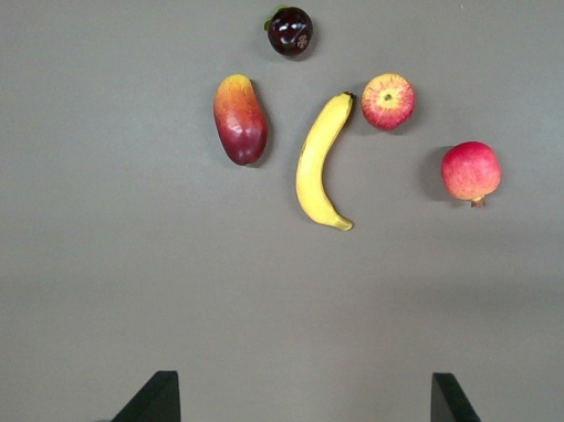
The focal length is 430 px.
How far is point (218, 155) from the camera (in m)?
0.630
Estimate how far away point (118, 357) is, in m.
0.683
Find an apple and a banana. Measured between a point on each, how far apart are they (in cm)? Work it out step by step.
Apple: pixel (388, 93), depth ≈ 54.2 cm
Banana: pixel (314, 201), depth ≈ 59.9 cm
Gap across the image ≈ 16.4 cm
Depth gap = 59.9 - 54.2 = 5.7 cm
Straight-line distance = sqrt(gap across the image^2 + depth gap^2) = sqrt(16.4^2 + 5.7^2) = 17.4 cm
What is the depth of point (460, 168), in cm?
54.7
